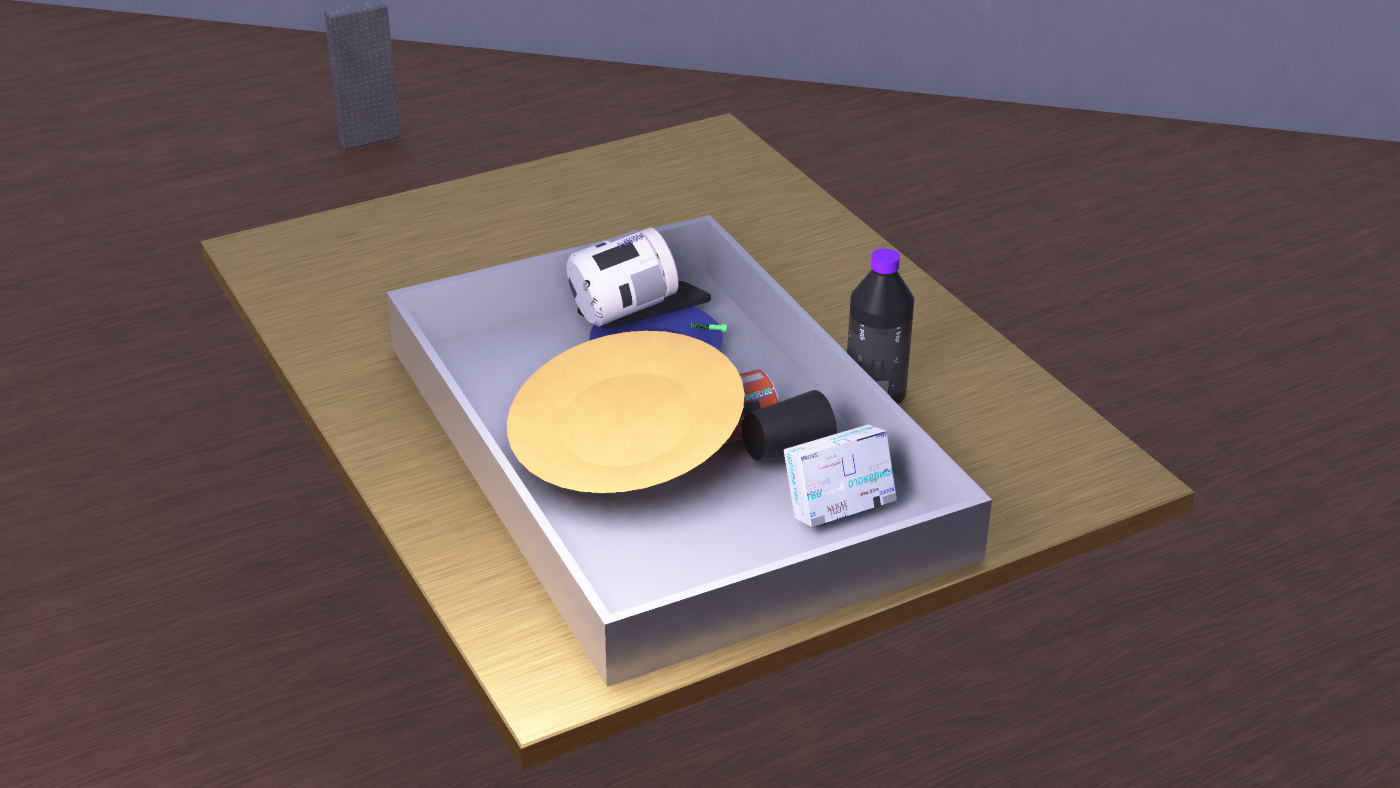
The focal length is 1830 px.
Question: Straight-line distance, the plate seen at (625,411) to the cup seen at (787,425) (metres)? Number only.
Answer: 0.17

Question: Checking: how far is the plate seen at (625,411) from my camera right now (metres)? Number only.
Answer: 1.86

Question: How far from the camera would you say the cup seen at (787,425) is (metres)? Number only.
Answer: 1.85

Question: How far away from the viewer does the jar seen at (622,275) sit (metres)? Number only.
Answer: 1.98

Question: Along the viewing direction, how far away is pixel (657,374) (metres)? Number only.
Answer: 1.90

Question: Compared with pixel (210,349), is pixel (732,308) closer to the camera? Yes or no?
Answer: yes

Question: What's the depth of pixel (710,406) in this frame (metres)? Number only.
Answer: 1.84

